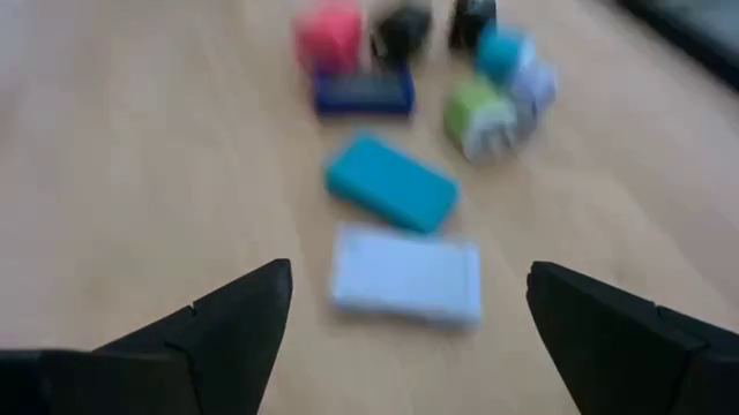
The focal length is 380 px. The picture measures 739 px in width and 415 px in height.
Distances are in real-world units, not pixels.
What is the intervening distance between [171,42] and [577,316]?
11.17 inches

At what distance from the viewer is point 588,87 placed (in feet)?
0.878

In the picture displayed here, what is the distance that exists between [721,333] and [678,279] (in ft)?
0.489

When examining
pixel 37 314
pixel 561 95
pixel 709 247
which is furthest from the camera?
pixel 561 95

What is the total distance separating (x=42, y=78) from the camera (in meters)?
0.221

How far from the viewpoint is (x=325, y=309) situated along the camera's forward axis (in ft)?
0.515

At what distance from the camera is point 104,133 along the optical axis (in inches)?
7.92

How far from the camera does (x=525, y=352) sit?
15.4 cm

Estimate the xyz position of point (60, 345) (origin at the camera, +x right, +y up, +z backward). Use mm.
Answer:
(-116, -50, -140)

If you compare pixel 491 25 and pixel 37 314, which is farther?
pixel 491 25

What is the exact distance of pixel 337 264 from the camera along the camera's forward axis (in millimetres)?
157

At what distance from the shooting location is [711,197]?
0.215 metres

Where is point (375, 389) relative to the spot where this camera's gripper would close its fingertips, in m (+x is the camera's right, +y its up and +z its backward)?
(-0.009, -0.048, -0.032)

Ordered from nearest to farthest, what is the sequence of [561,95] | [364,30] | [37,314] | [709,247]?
[37,314] → [709,247] → [561,95] → [364,30]

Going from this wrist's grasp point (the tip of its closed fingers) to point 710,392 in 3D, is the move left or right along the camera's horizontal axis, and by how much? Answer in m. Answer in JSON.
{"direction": "right", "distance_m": 0.039}

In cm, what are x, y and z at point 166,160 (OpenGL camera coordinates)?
(-10.6, 2.6, -19.4)

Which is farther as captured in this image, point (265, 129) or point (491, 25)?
point (491, 25)

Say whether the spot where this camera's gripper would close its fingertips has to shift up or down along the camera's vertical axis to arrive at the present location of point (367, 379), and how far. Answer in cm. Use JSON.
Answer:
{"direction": "down", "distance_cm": 4.6}

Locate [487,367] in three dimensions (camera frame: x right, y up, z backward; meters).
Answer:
(0.046, -0.062, -0.149)

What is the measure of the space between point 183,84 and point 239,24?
7.4 cm

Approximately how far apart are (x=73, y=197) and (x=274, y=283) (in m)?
0.147

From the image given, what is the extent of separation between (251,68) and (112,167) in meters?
0.104

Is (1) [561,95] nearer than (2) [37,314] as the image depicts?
No

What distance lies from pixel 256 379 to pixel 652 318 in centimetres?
8.1

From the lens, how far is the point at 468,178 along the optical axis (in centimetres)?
20.7

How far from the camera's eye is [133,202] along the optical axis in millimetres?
178

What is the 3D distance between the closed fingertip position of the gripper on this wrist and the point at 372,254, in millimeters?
53
